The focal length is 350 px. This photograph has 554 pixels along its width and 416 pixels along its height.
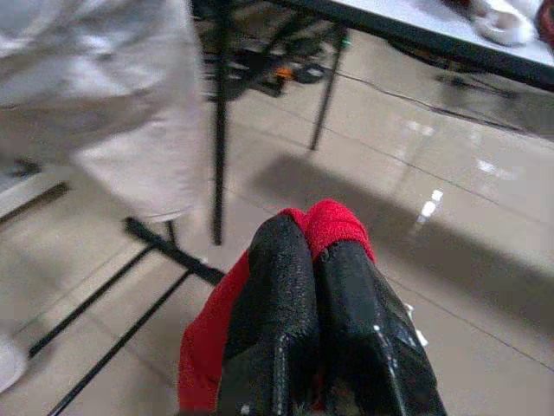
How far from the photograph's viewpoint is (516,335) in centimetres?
92.9

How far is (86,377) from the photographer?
2.493ft

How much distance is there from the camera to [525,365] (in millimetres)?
882

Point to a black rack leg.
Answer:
(220, 129)

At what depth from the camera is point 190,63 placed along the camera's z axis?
444 millimetres

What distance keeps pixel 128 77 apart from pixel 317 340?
44.2 centimetres

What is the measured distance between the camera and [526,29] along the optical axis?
1.259 feet

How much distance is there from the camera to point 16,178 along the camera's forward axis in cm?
96.4

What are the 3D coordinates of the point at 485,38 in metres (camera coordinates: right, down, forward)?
(0.238, -0.198, 0.402)

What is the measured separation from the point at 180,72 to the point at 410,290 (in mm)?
830

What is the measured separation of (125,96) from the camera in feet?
1.44

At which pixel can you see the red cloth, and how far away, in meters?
(332, 228), 0.080 meters

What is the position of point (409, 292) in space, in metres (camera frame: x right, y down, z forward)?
(0.365, 0.228, 0.980)

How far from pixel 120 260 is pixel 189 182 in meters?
0.48

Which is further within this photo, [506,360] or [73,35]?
[506,360]

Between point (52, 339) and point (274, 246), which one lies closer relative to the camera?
point (274, 246)

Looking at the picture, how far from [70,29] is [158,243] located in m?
0.69

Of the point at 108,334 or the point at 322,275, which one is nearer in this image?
the point at 322,275

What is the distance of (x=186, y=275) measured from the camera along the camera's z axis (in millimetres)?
922
